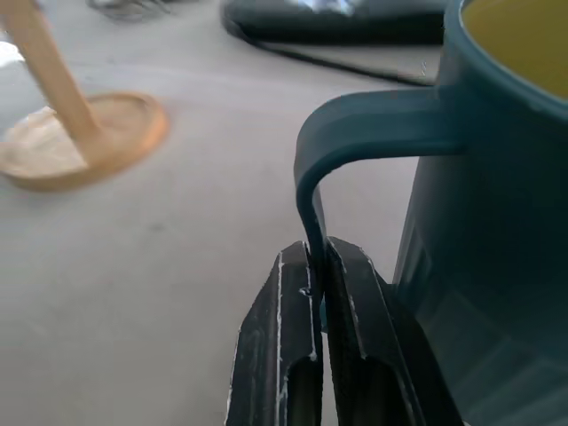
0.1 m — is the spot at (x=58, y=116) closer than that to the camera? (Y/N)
N

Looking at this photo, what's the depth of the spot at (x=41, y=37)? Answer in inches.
It's 8.1 in away.

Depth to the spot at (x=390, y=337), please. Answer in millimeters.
It's about 61 mm away.

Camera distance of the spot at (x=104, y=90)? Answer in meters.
It's 0.297 m away.

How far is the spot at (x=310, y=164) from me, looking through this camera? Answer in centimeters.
6.6 cm, roughly.

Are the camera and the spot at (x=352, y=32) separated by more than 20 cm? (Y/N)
Y

